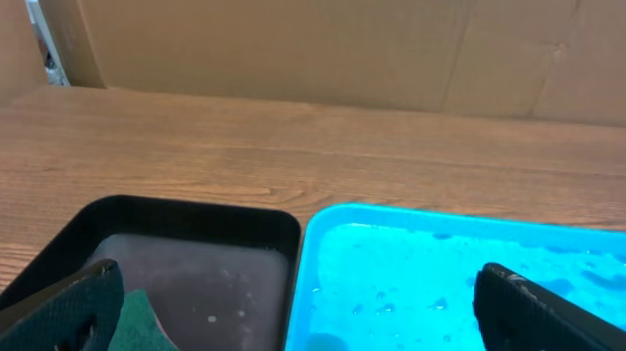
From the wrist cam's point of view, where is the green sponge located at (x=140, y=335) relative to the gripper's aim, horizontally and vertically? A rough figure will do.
left 0.10m / down 0.13m

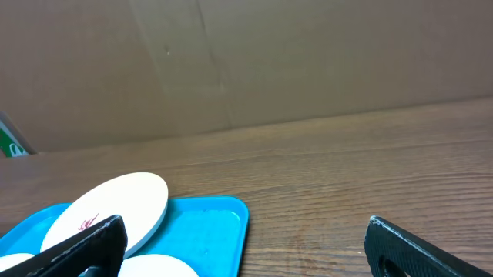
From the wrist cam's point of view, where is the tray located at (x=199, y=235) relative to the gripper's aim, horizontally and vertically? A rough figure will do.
left 0.06m / down 0.19m

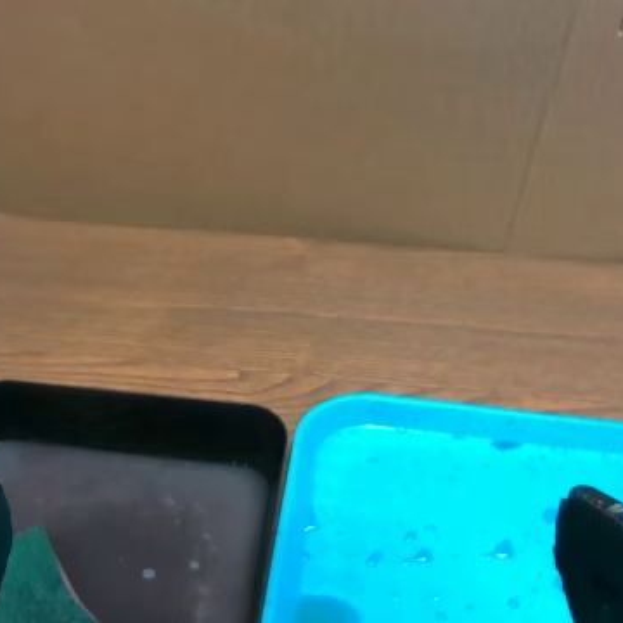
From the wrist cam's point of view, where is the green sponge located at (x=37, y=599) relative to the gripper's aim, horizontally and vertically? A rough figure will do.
left 0.10m / down 0.13m

